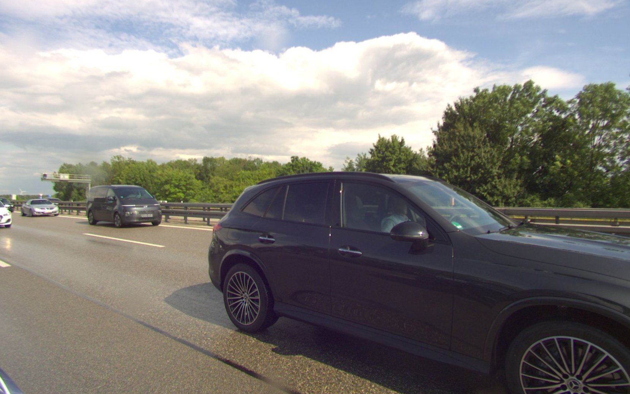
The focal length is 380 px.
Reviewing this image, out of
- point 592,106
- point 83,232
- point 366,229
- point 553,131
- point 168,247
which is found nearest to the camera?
point 366,229

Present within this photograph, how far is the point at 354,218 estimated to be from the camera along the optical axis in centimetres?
436

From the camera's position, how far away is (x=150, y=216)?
57.1 feet

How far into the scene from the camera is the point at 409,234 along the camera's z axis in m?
4.55

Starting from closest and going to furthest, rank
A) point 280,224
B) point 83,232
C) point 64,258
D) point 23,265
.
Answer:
point 280,224 → point 23,265 → point 64,258 → point 83,232

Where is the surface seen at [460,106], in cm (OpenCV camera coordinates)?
(1505, -914, 3986)

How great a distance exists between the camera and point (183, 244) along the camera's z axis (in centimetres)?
1097

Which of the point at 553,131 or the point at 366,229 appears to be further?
the point at 553,131

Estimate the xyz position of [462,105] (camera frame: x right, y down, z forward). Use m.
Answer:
(15.02, -9.13, 39.15)

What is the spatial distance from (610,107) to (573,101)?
3138 millimetres

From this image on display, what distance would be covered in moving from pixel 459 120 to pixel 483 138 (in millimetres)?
6843

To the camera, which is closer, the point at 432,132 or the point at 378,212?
the point at 378,212

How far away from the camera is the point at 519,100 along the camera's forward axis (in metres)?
33.9

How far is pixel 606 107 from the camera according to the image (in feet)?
96.5

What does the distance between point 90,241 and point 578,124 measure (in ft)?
125

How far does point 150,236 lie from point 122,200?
4645 millimetres

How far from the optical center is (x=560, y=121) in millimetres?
33706

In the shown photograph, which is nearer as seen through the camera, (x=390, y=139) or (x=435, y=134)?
(x=435, y=134)

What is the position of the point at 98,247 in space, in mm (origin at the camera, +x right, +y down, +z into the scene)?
(-6160, 1380, 10536)

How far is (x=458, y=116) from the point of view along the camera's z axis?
3684 cm

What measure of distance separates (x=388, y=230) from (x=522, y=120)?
33228 mm

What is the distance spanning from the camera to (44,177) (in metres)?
77.3

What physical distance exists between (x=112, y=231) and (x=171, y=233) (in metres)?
3.47
